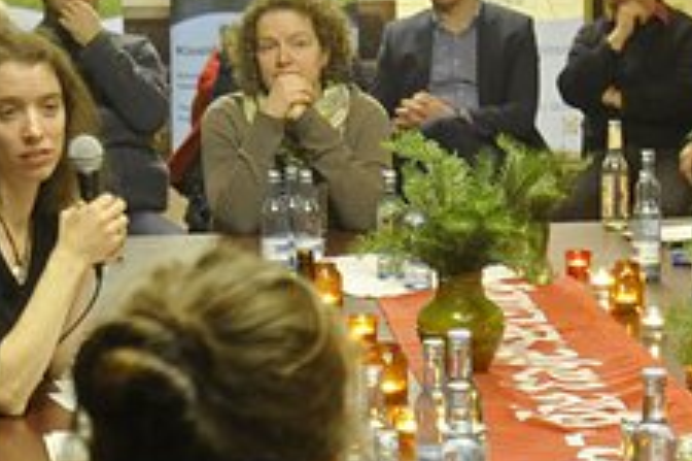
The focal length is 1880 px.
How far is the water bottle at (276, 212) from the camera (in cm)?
431.2
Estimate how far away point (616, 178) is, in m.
4.844
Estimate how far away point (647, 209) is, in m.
4.086
